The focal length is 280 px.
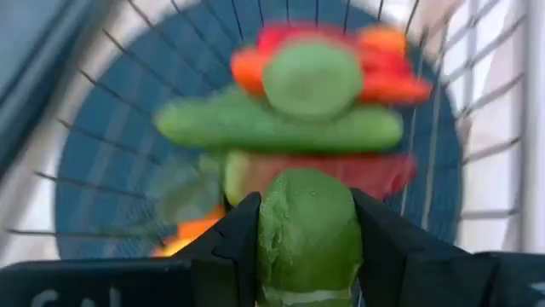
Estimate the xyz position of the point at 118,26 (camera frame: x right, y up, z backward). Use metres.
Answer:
(-0.190, 0.157, -0.331)

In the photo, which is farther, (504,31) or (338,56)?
(504,31)

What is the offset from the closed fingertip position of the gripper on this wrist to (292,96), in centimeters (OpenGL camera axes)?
(0.1, 5.7, -6.6)

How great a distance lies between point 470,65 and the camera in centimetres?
25.4

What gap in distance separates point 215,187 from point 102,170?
0.547ft

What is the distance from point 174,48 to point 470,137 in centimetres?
30.8

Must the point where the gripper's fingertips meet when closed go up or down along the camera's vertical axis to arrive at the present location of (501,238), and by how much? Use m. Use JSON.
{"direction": "down", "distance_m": 0.045}

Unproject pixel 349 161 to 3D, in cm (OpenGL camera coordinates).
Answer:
(4.9, -0.3, -18.3)

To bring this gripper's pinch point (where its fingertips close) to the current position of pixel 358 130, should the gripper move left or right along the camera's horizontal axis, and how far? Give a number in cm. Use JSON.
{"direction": "right", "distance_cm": 4.4}

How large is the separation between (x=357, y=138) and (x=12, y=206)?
1.145 feet

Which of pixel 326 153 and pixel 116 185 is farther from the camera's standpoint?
pixel 116 185

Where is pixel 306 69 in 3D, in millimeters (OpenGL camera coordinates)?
(20, 53, -169)

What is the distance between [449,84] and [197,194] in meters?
0.240

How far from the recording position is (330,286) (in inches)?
3.29

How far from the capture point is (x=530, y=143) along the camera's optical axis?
228 millimetres

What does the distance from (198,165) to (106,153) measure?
0.138 metres

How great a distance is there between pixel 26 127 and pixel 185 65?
0.182 metres

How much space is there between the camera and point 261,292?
0.278ft

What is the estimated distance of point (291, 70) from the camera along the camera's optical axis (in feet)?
0.561

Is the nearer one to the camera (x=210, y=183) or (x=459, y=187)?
(x=210, y=183)

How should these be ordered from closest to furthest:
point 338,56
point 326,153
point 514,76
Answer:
point 338,56 → point 326,153 → point 514,76

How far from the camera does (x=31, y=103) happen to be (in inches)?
11.63

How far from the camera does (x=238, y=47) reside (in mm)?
297

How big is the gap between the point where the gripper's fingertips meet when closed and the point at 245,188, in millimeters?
70

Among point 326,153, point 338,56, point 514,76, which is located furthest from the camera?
point 514,76

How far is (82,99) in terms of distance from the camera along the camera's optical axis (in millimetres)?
308

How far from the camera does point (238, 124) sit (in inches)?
7.41
